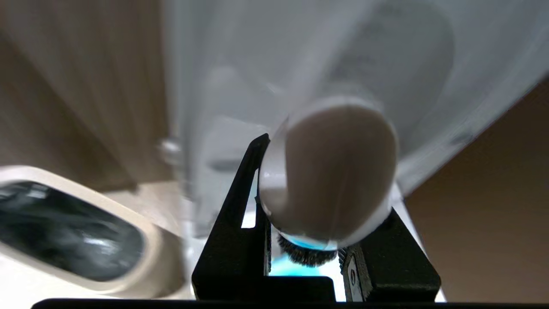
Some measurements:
### From this vantage point, how far off is point x=59, y=100 in centimetres?
47.7 centimeters

### distance point x=192, y=228 and point x=481, y=240
Answer in centimetres.
60.7 centimeters

### Estimate the distance from the camera to point x=292, y=42. Answer in centimetres.
17.0 centimeters

### Estimate the camera's range to point x=481, y=240. Answer in centimetres.
59.4 centimeters

### Note to self: check how much farther point x=125, y=251 is from the camera than point x=192, y=228. Answer in centimetres.
12.3 centimeters

### Which lies at the greater depth: point x=147, y=261 or point x=523, y=37?
Point x=147, y=261

